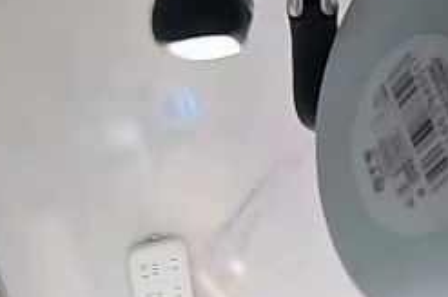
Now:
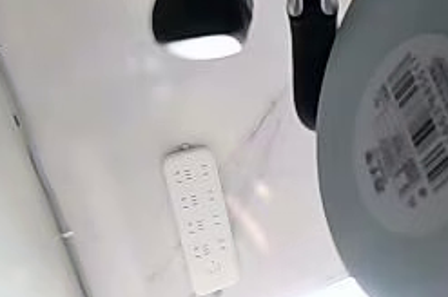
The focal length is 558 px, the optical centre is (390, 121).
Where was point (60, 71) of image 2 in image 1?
[26, 156]
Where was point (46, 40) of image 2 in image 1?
[14, 123]
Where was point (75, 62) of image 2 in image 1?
[43, 147]
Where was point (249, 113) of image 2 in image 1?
[226, 201]
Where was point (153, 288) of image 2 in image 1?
out of view
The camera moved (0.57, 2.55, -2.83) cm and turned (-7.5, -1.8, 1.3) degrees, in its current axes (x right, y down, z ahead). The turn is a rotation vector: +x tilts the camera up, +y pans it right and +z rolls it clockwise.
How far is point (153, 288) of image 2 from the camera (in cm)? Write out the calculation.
Same point in image 1: out of view, so can't triangulate
Depth by eye ≈ 79.7 cm
